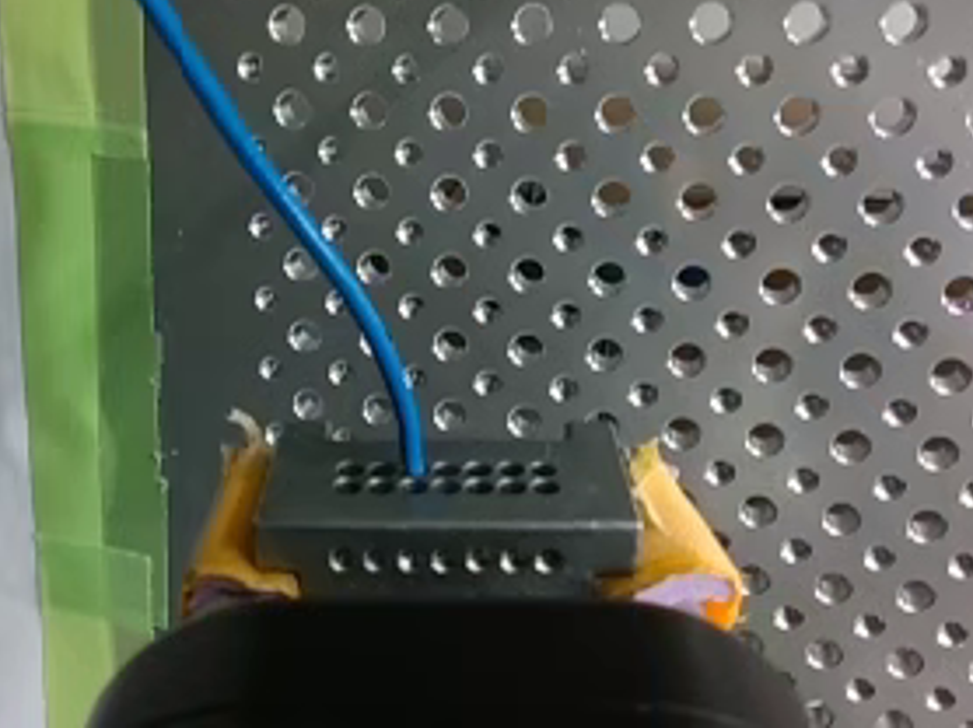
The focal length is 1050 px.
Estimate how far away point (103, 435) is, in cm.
30.8
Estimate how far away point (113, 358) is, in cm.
29.9
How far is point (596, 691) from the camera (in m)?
0.08
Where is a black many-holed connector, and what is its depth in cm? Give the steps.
Pixel: (449, 502)
Edge pixels: (264, 508), (635, 512)
Apparent size = √((635 - 264)² + (512 - 508)²) = 371 px
Physical size ≈ 4.0 cm
Depth = focal length · physical size / apparent size = 1050 · 4.0 / 371 = 11.3 cm
